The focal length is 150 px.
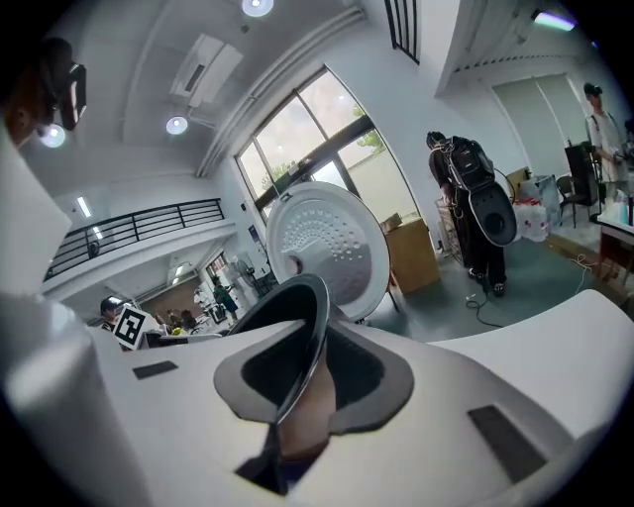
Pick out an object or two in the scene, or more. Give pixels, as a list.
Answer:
- inner pot (301, 332)

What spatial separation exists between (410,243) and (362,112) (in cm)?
259.5

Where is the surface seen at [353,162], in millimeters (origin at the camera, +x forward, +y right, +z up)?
(2619, 712, 1641)

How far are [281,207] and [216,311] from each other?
18.942ft

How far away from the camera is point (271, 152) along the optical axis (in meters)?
3.26

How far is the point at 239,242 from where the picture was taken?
4261 mm

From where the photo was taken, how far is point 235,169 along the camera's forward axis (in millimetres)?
3662

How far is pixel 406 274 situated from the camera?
1551 millimetres

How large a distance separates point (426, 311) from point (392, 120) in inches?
109.85

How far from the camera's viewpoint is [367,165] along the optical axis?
8.278ft

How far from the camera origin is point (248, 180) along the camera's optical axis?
12.457 ft

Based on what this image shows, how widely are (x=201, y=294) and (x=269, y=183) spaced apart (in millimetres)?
4841

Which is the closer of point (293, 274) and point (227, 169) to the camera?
point (293, 274)

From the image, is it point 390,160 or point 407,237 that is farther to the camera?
point 390,160

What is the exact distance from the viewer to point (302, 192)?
0.777 feet

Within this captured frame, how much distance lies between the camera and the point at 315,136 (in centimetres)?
270.1

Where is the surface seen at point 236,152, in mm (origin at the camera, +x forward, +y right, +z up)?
(3665, -2358, 2797)

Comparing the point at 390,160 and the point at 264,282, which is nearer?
the point at 390,160
